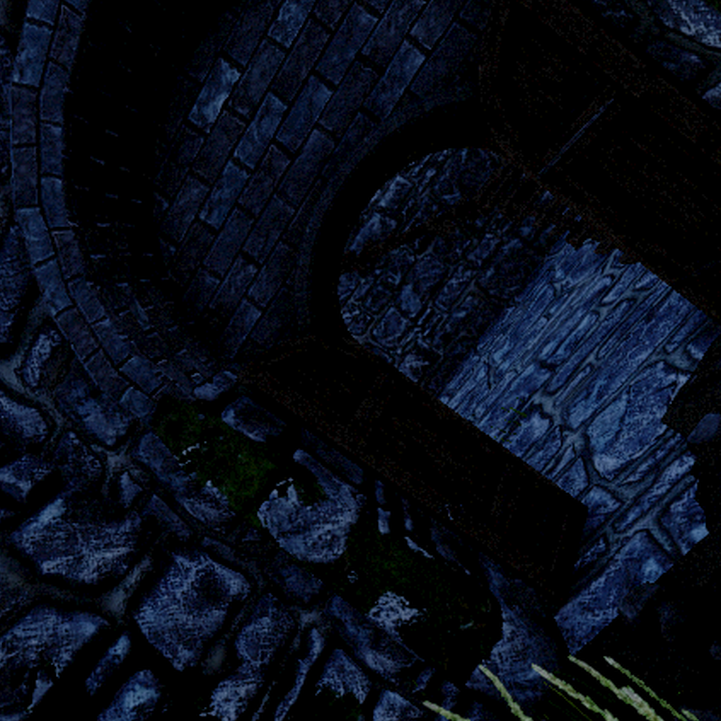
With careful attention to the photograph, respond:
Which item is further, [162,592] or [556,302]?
[556,302]

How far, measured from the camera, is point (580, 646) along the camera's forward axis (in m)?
3.25

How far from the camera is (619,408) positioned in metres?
4.78

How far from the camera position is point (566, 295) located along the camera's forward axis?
8020mm

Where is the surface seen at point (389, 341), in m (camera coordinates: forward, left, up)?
(11.03, -0.55, 0.30)

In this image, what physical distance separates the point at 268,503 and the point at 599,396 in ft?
11.8

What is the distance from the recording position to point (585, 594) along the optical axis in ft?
11.6

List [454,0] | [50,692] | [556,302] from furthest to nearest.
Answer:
[556,302] > [454,0] > [50,692]

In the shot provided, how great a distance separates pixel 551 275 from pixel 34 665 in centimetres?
884

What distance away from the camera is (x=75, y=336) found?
2.95 meters

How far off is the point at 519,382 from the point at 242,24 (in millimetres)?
5212

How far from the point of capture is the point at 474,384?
909 cm

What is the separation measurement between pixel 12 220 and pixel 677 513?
4196mm

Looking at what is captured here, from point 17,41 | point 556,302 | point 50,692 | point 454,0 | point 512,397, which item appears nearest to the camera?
point 50,692

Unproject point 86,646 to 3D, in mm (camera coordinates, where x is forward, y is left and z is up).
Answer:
(2674, 1476, -1542)

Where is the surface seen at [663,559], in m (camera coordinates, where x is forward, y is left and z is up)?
(3.20, -1.77, -1.19)

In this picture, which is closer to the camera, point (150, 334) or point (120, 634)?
point (120, 634)

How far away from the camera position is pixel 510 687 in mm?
3068

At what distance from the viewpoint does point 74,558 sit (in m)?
2.89

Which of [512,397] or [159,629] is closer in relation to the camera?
[159,629]

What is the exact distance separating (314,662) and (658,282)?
195 inches

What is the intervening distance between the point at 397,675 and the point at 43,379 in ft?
8.93

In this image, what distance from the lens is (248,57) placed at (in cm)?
372
